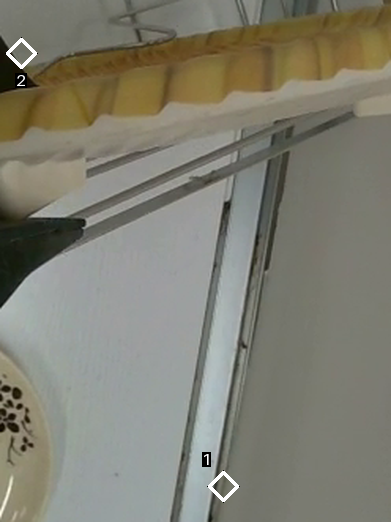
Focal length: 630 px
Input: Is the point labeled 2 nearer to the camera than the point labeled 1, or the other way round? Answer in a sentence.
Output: Between the point labeled 1 and the point labeled 2, the lens is nearest to the point labeled 2.
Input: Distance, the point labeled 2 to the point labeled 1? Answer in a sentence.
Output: Measured in 3D, the distance from the point labeled 2 to the point labeled 1 is 280 mm.
